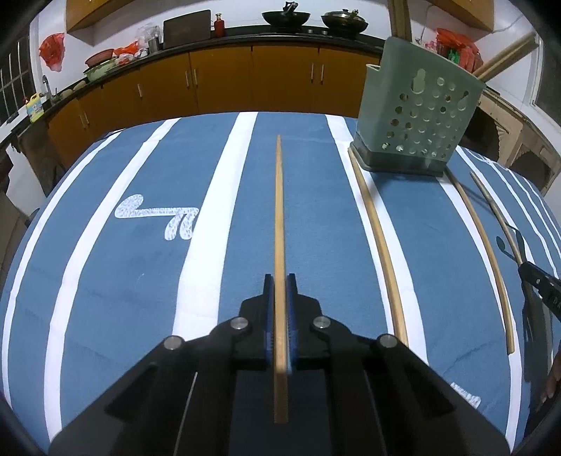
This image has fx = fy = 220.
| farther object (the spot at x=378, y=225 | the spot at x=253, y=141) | the spot at x=253, y=141 |
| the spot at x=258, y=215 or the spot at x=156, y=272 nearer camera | the spot at x=156, y=272 |
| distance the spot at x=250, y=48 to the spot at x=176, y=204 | 124.0 centimetres |
